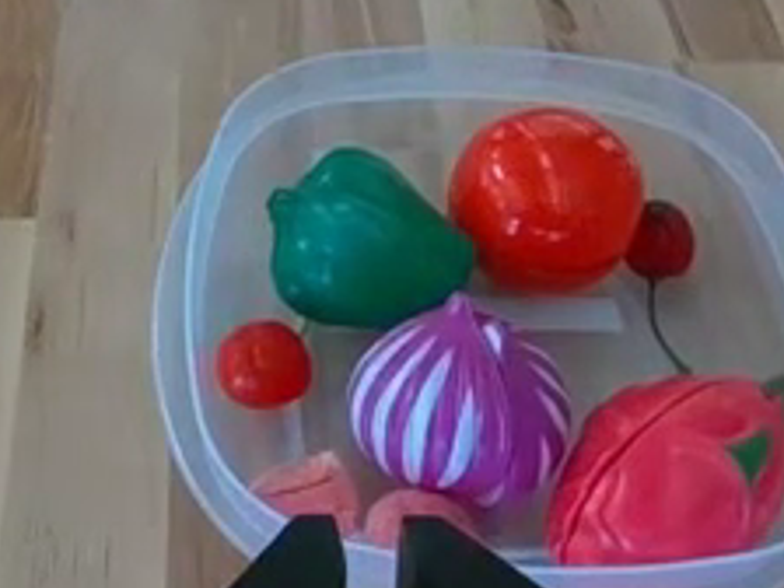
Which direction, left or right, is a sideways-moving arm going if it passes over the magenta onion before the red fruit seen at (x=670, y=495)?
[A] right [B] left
A
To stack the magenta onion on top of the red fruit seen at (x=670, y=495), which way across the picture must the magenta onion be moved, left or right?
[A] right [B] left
A
